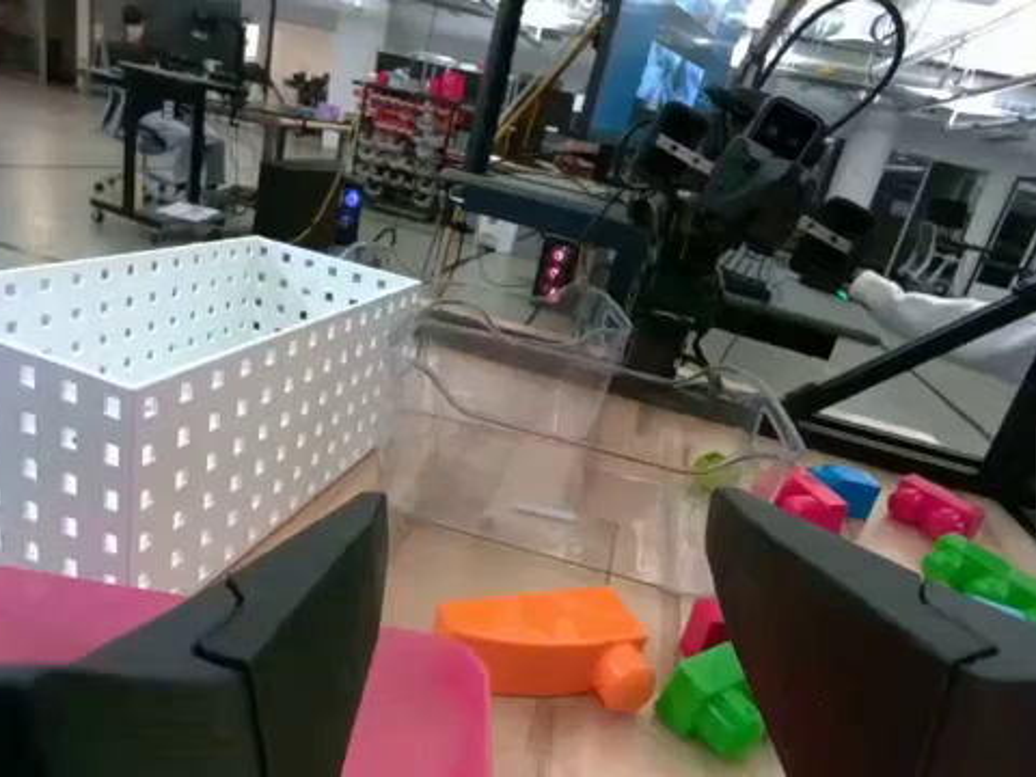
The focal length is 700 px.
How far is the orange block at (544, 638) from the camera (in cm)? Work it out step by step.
Physical size ≈ 4.6 cm
Edges: (544, 592), (544, 696)
Apparent size = 696 - 592 = 104 px
Distance from the camera = focal length × physical size / apparent size = 700 × 4.6 / 104 = 31.0 cm
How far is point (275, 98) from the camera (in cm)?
421.6
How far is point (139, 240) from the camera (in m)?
3.571
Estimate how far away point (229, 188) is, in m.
3.886
